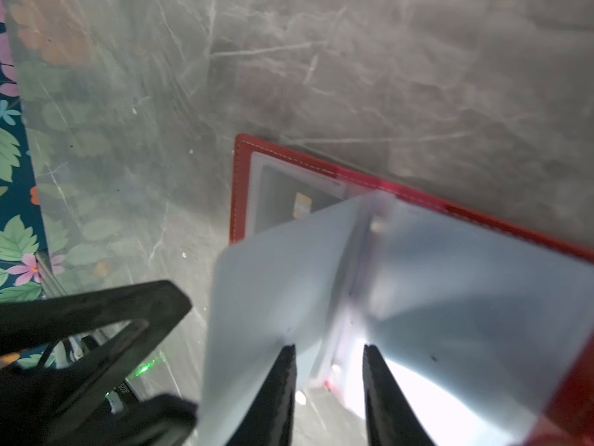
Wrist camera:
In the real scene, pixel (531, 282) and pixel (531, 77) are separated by 5.5cm, point to point.
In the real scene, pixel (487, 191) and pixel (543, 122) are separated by 2.2cm, point to point.
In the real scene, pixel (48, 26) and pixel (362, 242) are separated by 34.4cm, point to point.
